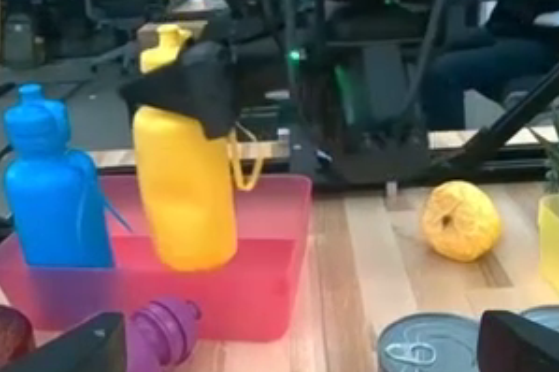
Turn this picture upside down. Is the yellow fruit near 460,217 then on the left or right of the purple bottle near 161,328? Left.
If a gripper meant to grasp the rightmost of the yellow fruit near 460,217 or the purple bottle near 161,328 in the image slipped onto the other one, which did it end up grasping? The purple bottle.
